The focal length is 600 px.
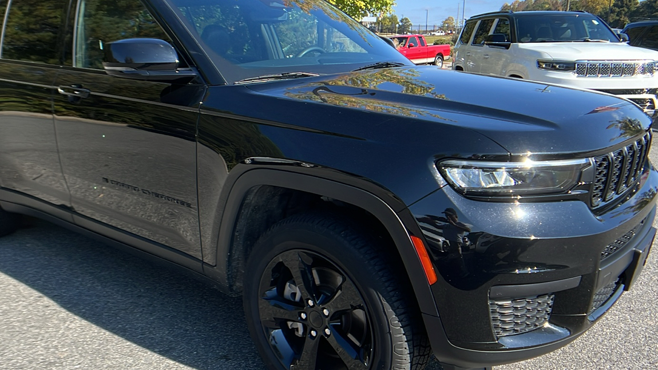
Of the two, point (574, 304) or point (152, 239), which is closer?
point (574, 304)

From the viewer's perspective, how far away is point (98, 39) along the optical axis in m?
3.22

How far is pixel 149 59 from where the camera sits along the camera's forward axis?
8.61 feet

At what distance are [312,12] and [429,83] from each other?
116cm

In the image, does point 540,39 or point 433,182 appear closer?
point 433,182

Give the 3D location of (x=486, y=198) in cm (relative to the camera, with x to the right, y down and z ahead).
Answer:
(53, 5, 205)

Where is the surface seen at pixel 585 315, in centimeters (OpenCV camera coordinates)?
(93, 47, 223)

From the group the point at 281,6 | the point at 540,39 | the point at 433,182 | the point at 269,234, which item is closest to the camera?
the point at 433,182

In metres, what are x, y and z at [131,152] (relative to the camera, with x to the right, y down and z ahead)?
(-0.99, -0.16, 2.96)

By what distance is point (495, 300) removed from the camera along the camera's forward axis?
207cm

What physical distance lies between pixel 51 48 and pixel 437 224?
2.60 metres

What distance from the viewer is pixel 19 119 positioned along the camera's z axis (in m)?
3.59

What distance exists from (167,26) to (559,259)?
79.9 inches

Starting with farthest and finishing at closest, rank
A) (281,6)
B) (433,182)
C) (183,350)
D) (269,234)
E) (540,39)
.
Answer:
1. (540,39)
2. (281,6)
3. (183,350)
4. (269,234)
5. (433,182)

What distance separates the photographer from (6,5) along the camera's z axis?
152 inches

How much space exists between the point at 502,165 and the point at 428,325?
612 mm

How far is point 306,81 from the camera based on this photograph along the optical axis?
286cm

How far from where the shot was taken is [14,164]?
3.75 meters

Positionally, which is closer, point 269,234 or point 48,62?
point 269,234

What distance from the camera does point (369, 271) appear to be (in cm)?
217

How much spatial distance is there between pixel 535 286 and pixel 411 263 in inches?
16.4

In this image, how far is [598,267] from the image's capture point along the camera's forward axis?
2183 millimetres

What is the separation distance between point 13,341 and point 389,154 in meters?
2.25
